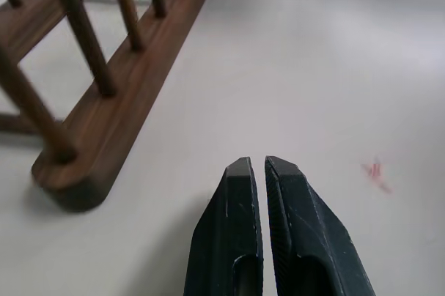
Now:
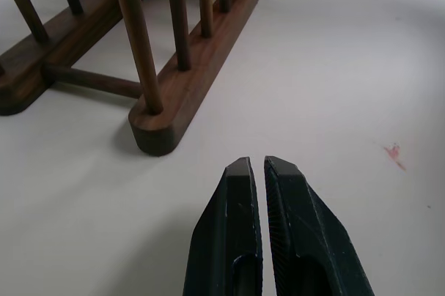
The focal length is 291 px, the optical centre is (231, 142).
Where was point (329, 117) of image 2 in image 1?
[293, 133]
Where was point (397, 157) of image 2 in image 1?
[379, 176]
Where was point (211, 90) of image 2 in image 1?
[151, 115]
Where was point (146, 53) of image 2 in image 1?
[28, 91]
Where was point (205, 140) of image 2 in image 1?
[143, 182]
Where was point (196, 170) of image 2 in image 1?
[131, 226]
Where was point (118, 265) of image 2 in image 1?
out of view
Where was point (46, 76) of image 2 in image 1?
out of view
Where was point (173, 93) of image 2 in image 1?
[93, 130]
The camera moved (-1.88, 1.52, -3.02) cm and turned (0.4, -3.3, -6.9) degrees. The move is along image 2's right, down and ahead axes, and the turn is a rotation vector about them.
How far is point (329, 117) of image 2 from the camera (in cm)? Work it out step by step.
In image 1: (293, 133)
Lens distortion: small
Without the rotation = (293, 133) rotated by (-0.4, 3.3, 6.9) degrees = (311, 144)
Shift in y = 144 - 117 = 27 px
Pixels from centre = 144 - 142 = 2 px
Depth = (focal length * move down - pixels from centre * move ahead) / shift = (291 * 1.52 - 2 * (-3.02)) / 27 = (442.32 - (-6.04)) / 27 = 448.36 / 27 = 16.6 cm
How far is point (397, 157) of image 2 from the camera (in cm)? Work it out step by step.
In image 1: (379, 176)
Lens distortion: small
Without the rotation = (379, 176) rotated by (-0.4, 3.3, 6.9) degrees = (395, 198)
Shift in y = 198 - 157 = 41 px
Pixels from centre = 198 - 142 = 56 px
Depth = (focal length * move down - pixels from centre * move ahead) / shift = (291 * 1.52 - 56 * (-3.02)) / 41 = (442.32 - (-169.12)) / 41 = 611.44 / 41 = 14.9 cm
